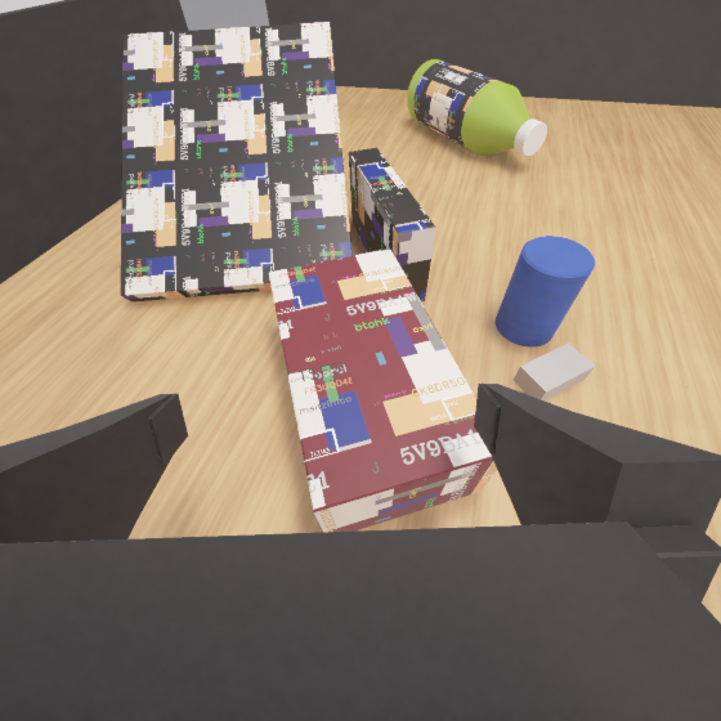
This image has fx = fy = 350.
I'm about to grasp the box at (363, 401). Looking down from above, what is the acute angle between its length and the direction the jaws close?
Roughly 76 degrees
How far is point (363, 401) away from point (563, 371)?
Roughly 0.13 m
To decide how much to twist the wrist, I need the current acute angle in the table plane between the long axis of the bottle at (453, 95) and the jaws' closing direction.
Roughly 63 degrees
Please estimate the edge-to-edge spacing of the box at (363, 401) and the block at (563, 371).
Roughly 0.05 m
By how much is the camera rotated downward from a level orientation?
Roughly 52 degrees
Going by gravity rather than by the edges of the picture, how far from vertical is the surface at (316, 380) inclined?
Roughly 90 degrees
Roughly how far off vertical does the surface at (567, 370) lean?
Roughly 90 degrees
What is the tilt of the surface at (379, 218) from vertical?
Roughly 1 degree
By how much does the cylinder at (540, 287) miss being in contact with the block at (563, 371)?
Roughly 0.01 m
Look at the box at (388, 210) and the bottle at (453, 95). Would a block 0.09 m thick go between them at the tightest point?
Yes
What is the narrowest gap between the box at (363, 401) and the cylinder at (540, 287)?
Roughly 0.06 m
